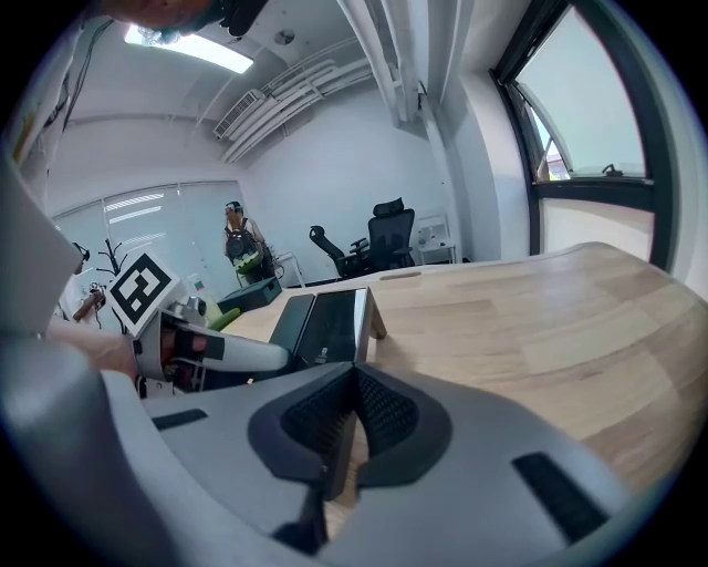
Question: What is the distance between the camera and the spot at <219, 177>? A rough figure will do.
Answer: 2.1 metres

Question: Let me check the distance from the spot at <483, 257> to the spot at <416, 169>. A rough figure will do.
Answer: 1.3 metres

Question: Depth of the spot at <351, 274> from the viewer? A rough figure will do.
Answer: 1.9 metres

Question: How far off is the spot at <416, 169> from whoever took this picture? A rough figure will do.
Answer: 1.8 metres

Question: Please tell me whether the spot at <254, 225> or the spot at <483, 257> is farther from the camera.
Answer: the spot at <254, 225>

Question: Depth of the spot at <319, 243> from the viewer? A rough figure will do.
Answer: 2.0 metres

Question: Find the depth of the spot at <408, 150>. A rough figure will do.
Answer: 1.7 metres

